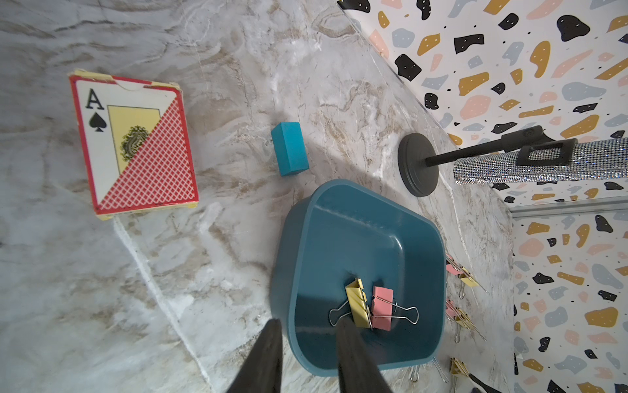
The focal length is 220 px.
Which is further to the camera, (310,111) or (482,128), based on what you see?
(482,128)

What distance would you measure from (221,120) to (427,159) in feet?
1.16

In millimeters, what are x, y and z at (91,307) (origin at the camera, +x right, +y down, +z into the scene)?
(-155, 68, 155)

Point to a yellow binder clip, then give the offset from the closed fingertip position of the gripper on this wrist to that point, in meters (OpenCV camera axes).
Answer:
(357, 302), offset (0.058, 0.064, 0.178)

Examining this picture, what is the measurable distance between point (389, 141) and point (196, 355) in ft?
1.24

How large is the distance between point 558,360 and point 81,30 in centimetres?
107.6

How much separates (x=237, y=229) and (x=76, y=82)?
0.15 metres

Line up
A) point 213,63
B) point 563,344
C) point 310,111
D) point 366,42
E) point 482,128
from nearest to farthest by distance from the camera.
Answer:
point 213,63 < point 310,111 < point 366,42 < point 482,128 < point 563,344

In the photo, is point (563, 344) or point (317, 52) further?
point (563, 344)

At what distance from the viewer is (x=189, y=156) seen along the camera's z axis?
0.601 feet

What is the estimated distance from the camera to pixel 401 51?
0.40m

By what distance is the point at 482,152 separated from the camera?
329 millimetres

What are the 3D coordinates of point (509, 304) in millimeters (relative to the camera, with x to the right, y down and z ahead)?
(563, 265, 622)

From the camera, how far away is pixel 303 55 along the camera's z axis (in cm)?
29.3

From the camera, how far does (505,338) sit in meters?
0.58

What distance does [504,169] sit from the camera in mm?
286

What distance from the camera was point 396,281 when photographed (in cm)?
33.8

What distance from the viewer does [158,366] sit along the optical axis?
17.3cm

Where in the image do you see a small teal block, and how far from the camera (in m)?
(290, 148), 0.236 m
